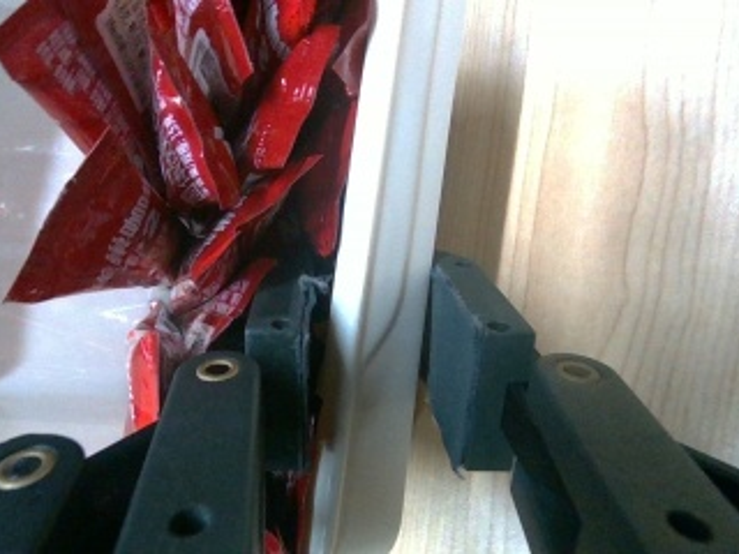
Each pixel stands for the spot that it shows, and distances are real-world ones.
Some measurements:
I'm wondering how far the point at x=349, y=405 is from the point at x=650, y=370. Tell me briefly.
Roughly 6 cm in a straight line.
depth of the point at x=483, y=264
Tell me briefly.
Looks like 13 cm.
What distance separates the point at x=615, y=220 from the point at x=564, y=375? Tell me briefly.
It comes to 5 cm.
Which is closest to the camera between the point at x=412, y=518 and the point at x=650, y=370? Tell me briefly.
The point at x=650, y=370 is in front.
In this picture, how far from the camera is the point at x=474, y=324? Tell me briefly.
8 cm or so.
